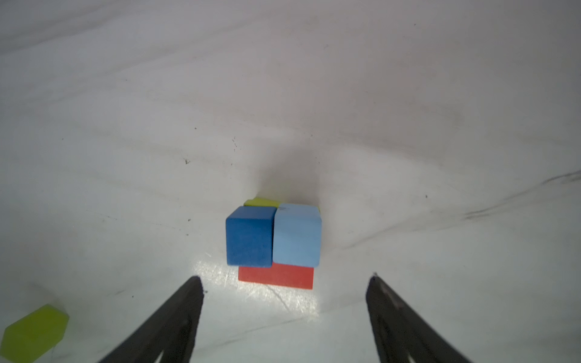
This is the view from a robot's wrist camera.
[INFO] camera depth of the red block at x=276, y=276: 0.161 m
[INFO] estimated 3D distance, the dark blue cube at x=250, y=235 to the light blue cube at x=297, y=235: 0.030 m
[INFO] the point at x=266, y=237 observed depth: 0.128 m
